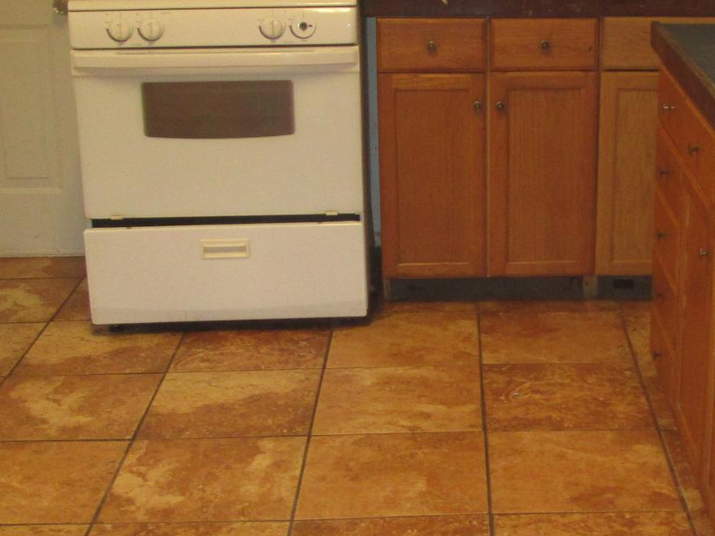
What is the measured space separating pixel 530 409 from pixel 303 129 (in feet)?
3.16

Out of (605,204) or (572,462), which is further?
(605,204)

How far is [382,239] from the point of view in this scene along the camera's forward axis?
155 inches

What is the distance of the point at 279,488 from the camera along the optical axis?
2952mm

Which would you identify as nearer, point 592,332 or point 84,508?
point 84,508

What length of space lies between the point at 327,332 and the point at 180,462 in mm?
815

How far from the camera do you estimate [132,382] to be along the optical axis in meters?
3.55

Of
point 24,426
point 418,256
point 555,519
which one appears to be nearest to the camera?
point 555,519

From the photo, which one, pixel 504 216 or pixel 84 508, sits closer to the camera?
pixel 84 508

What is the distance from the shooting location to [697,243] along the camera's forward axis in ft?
8.81

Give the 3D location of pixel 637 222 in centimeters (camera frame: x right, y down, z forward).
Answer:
(79, -13, 382)

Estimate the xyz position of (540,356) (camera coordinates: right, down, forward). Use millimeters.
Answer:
(475, 230, 3571)

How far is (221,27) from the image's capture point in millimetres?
3541

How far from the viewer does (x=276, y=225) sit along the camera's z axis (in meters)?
3.72

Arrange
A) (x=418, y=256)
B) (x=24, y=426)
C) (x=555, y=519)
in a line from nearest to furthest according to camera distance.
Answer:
(x=555, y=519)
(x=24, y=426)
(x=418, y=256)

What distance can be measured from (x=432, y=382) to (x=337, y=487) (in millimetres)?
578

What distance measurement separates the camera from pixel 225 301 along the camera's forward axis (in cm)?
377

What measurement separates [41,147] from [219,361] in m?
1.18

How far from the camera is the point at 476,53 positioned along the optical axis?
368cm

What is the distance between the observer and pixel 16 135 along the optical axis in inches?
175

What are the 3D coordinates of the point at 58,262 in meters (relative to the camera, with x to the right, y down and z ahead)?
(-0.93, -0.02, 4.50)

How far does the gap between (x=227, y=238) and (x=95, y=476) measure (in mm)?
868

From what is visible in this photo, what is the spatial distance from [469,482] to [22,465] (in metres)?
0.98
